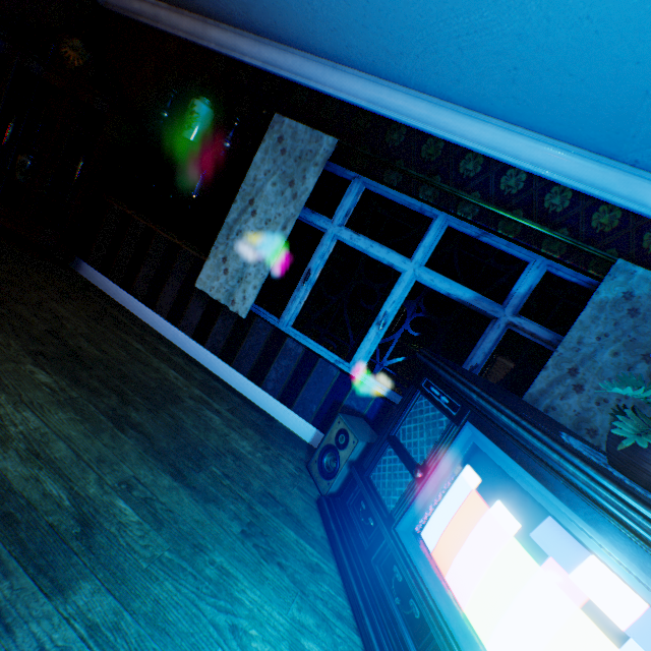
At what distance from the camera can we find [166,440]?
225cm

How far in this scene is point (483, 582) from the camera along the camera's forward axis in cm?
144

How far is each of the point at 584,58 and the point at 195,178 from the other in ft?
11.0

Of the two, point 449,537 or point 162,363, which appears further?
point 162,363

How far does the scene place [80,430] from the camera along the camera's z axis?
1976mm

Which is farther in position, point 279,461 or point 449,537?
point 279,461

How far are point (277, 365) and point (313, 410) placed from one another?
1.89 feet

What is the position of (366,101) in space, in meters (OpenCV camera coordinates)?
(0.37, -2.03, 2.95)

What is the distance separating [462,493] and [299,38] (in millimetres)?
3746

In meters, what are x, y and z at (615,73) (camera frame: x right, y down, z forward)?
(1.56, -1.35, 1.74)

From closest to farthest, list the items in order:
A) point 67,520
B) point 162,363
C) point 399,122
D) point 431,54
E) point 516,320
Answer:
point 67,520, point 431,54, point 516,320, point 399,122, point 162,363

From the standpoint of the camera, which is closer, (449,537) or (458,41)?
(449,537)

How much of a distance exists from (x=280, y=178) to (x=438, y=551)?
316 centimetres

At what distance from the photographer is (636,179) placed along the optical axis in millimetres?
2305

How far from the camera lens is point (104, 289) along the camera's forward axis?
157 inches

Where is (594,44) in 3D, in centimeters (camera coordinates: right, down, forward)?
(137, -143, 166)

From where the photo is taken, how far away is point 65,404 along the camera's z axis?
210 cm

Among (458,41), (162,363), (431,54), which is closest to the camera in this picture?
(458,41)

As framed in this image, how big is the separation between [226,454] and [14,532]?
48.0 inches

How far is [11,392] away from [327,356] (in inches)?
90.3

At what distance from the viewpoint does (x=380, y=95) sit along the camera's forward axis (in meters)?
2.88

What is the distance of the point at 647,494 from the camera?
1205mm

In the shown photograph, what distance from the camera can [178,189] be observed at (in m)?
3.28
